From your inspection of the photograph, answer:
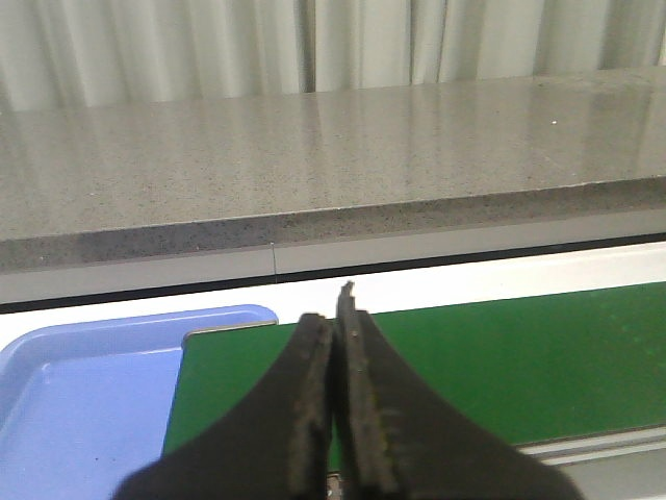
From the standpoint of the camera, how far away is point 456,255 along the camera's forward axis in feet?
2.119

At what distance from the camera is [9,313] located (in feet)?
1.957

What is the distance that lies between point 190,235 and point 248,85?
0.671 m

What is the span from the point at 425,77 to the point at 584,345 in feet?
2.962

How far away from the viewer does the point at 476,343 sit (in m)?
0.406

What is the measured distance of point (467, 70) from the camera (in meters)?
1.227

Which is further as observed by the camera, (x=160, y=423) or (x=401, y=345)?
(x=160, y=423)

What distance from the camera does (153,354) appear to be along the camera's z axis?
51.3cm

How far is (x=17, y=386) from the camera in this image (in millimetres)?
470

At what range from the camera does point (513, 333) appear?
1.352 ft

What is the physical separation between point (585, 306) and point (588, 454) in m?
0.138

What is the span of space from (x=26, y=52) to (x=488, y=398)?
44.02 inches

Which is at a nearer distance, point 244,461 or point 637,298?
point 244,461

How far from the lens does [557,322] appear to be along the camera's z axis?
42.0 cm

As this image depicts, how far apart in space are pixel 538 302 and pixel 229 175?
435 mm

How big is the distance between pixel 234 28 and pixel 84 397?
84.7cm

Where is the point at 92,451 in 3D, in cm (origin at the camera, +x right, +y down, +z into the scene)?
(-19.4, 18.0, 41.2)

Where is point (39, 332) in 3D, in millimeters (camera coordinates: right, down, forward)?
(-290, 104, 506)

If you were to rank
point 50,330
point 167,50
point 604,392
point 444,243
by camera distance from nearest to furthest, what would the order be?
point 604,392, point 50,330, point 444,243, point 167,50

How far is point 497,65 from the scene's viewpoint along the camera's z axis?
4.017 ft

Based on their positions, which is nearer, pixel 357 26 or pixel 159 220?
pixel 159 220

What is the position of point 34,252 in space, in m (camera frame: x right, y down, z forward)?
(-0.329, 0.028, 0.566)

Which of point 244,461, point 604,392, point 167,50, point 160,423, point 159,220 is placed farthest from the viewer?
point 167,50
